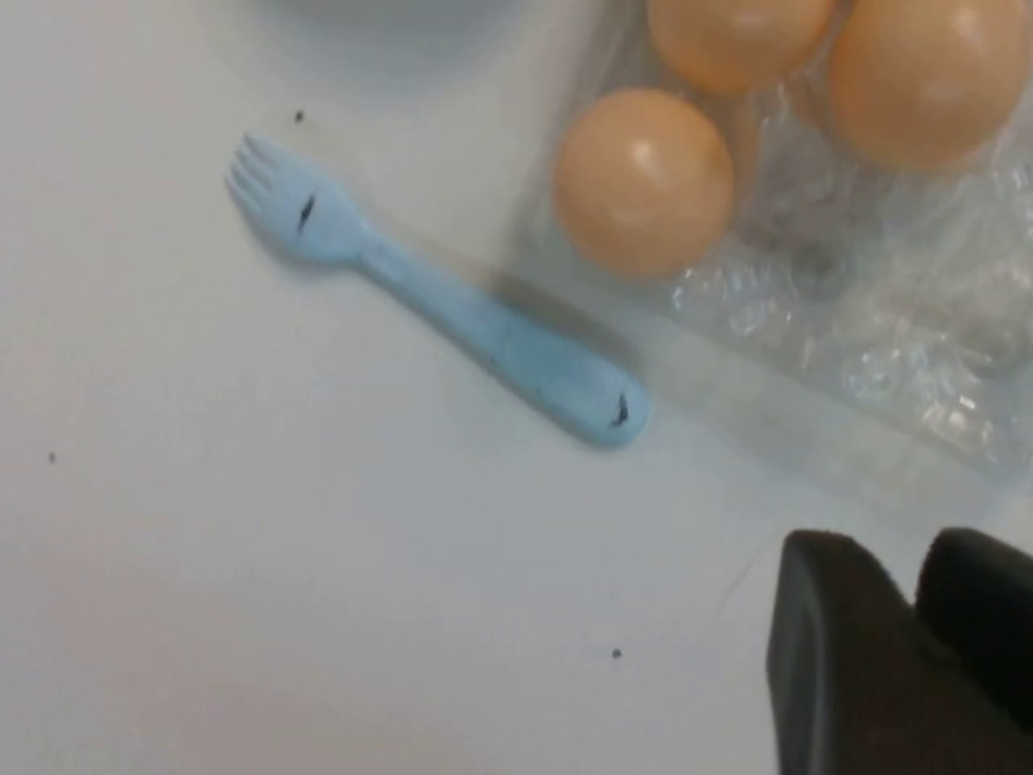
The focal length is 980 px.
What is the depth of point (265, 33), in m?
0.320
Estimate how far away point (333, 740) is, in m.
0.350
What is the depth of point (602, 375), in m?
0.289
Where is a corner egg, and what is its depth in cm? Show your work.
Position in the image: (644, 181)
Edges: (579, 248), (709, 118)
Apparent size = √((709 − 579)² + (248 − 118)²) = 184 px
True size ≈ 4.4 cm
Distance from the camera = focal length × true size ÷ apparent size = 980 × 4.4 ÷ 184 = 23.4 cm
